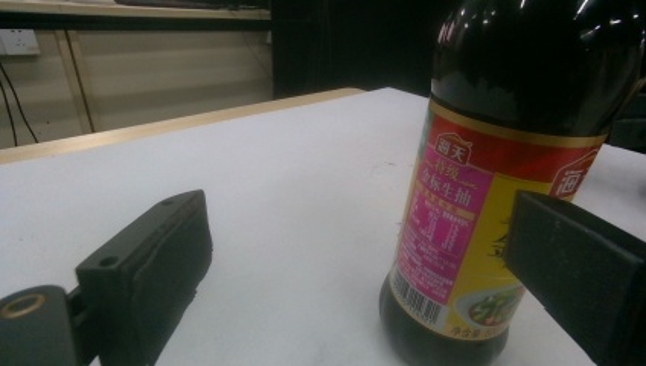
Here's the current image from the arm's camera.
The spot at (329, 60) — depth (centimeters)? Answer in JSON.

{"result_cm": 147.5}

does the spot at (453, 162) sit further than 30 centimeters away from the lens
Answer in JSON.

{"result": false}

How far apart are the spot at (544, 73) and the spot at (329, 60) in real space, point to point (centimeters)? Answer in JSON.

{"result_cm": 147.8}

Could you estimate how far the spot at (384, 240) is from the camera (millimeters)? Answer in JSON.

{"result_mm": 264}

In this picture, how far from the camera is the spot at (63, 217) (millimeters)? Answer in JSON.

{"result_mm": 251}

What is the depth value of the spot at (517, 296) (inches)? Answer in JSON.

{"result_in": 5.3}

